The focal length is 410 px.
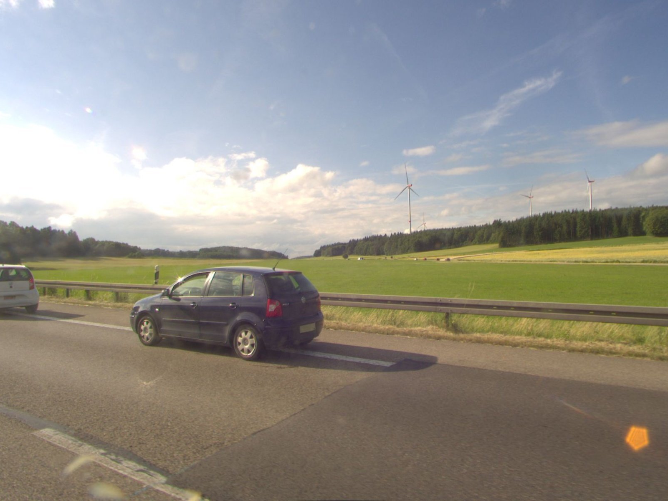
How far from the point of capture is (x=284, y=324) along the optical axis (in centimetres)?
627

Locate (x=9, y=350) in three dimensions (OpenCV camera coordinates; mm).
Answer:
(-5615, 1659, 7152)

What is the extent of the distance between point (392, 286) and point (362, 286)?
3901 millimetres

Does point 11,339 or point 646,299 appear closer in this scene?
point 11,339

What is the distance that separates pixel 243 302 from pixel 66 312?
366 inches

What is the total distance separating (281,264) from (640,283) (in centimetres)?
5054

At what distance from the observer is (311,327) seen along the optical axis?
666cm

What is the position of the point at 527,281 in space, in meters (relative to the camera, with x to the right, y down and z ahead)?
(25.70, 3.89, 53.88)

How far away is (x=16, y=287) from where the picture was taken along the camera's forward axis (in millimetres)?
12374

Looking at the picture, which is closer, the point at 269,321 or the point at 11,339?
the point at 269,321

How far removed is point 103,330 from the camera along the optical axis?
30.6 ft

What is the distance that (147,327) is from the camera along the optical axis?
7699mm

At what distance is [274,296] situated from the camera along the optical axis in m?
6.29

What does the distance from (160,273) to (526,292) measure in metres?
33.5

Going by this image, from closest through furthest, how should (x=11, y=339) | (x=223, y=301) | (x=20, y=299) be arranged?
(x=223, y=301), (x=11, y=339), (x=20, y=299)

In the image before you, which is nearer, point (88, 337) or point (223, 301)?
point (223, 301)

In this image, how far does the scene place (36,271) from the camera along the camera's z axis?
12.8 m

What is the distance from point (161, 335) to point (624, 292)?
40409 millimetres

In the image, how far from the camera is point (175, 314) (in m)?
7.24

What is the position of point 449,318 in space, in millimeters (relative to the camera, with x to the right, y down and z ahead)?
(2450, 1385, 8624)

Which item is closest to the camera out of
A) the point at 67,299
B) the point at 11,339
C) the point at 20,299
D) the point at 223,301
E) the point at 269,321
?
the point at 269,321

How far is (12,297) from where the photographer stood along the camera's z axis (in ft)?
40.2

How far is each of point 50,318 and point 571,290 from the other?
135 ft
